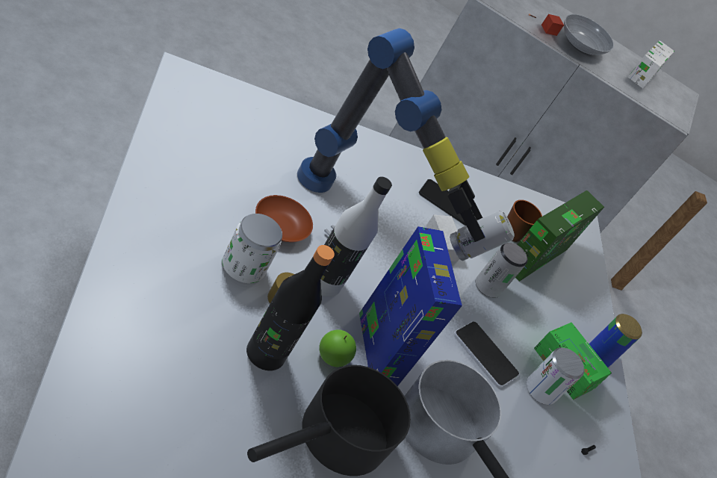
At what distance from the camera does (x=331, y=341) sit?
1.706 metres

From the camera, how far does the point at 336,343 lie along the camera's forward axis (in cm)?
170.3

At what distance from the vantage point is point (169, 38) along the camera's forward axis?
3.574 metres

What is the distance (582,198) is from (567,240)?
10.5 cm

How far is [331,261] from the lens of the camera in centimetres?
178.2

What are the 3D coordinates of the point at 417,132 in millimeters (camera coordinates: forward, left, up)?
(1787, -115, 206)

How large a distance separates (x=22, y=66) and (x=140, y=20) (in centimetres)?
57.7

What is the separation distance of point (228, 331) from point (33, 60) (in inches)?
75.46

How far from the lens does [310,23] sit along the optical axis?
4.030m

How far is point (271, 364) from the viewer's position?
1.662 m

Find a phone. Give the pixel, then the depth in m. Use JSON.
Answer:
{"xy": [486, 354], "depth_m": 1.914}

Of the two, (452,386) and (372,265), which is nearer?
(452,386)

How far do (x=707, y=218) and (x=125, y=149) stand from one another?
8.864 ft

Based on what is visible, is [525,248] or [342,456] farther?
[525,248]

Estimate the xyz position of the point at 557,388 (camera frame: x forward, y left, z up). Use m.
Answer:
(1.852, -0.400, -0.301)

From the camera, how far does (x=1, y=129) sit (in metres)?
2.940

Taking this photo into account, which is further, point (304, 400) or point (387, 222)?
point (387, 222)

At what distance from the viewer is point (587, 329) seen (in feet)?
6.906
